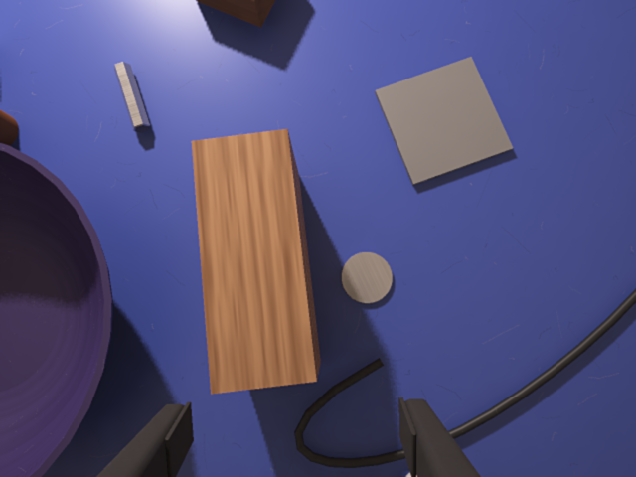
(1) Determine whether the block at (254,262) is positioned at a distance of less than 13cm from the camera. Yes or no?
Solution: No.
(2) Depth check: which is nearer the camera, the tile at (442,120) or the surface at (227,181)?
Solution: The surface at (227,181).
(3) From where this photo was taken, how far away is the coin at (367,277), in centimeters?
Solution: 22cm.
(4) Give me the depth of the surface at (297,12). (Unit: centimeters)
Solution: 24cm.
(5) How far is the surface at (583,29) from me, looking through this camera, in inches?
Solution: 9in.
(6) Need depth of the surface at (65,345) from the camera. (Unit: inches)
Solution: 8in.
